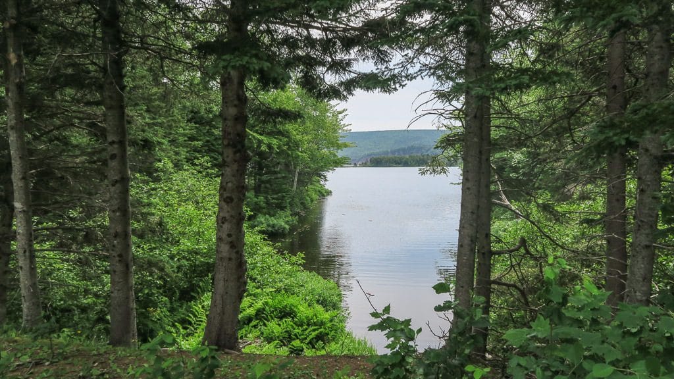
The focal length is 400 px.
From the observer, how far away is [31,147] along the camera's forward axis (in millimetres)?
6594

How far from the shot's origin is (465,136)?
211 inches

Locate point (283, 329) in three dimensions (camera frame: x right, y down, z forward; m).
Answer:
(-1.27, 3.31, 9.49)

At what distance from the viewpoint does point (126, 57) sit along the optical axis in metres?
6.77

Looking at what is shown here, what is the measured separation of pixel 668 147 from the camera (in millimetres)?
4359

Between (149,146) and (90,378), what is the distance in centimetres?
479

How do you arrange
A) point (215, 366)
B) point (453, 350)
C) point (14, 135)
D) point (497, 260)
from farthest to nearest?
point (497, 260), point (14, 135), point (453, 350), point (215, 366)

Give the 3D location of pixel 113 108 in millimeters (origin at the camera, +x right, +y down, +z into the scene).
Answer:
(-3241, -1179, 5816)

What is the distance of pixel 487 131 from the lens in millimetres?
6391

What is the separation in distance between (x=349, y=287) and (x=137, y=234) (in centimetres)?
1125

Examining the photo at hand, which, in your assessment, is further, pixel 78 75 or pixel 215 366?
pixel 78 75

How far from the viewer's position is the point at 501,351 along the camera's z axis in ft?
14.8

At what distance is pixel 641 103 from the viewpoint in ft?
9.63

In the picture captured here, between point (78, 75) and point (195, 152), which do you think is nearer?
point (78, 75)

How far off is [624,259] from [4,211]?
32.6 feet

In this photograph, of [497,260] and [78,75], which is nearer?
[78,75]

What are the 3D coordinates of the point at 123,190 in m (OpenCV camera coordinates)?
(-3.15, 0.01, 5.92)

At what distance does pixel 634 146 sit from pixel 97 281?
9302mm

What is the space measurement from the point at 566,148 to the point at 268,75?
5.33 meters

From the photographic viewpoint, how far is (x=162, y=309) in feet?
32.5

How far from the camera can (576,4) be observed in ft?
10.3

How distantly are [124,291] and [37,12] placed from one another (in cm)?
414

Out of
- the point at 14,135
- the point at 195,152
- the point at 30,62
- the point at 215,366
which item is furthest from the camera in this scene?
the point at 195,152
